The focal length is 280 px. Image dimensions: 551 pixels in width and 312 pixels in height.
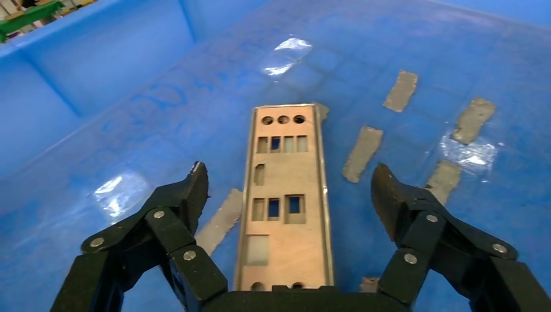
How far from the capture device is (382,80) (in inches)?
8.70

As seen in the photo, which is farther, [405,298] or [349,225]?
[349,225]

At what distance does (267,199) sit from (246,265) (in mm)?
37

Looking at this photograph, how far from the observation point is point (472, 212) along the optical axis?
15.3 centimetres

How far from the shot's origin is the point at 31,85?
0.19m

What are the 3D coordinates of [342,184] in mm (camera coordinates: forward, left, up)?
(171, -40, -15)

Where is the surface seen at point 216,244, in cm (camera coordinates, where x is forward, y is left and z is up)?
(15.5, 3.3, -4.7)

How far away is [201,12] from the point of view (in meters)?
0.26

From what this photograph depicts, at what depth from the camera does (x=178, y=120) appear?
0.22 meters

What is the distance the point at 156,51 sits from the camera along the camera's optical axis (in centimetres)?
24.1

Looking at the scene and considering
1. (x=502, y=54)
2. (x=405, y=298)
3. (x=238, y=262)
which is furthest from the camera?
(x=502, y=54)

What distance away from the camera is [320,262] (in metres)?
0.13

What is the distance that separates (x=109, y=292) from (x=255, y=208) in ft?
0.27

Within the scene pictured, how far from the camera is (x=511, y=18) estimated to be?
9.97 inches

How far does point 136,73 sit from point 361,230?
21.5 cm

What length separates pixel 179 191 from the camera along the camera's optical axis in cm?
12.4

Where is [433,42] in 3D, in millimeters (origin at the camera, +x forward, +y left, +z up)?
(243, -137, 102)

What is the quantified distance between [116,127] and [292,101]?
0.451 ft

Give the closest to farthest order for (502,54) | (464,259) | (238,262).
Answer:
(464,259) < (238,262) < (502,54)

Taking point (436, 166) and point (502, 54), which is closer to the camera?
point (436, 166)

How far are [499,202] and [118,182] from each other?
0.756ft

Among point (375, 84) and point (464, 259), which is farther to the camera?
point (375, 84)
